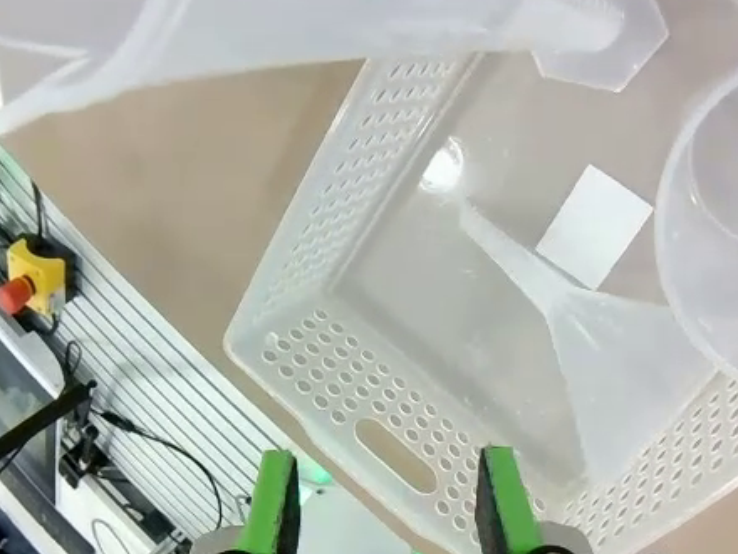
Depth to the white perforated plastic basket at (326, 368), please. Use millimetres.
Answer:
326mm
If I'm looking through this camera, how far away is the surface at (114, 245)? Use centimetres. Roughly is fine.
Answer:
44cm
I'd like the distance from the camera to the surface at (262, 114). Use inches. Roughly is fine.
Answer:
13in
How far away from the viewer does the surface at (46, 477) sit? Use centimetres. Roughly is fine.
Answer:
91cm
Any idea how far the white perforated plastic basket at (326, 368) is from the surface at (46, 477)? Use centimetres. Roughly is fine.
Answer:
84cm
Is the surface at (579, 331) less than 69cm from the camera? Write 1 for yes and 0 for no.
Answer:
1
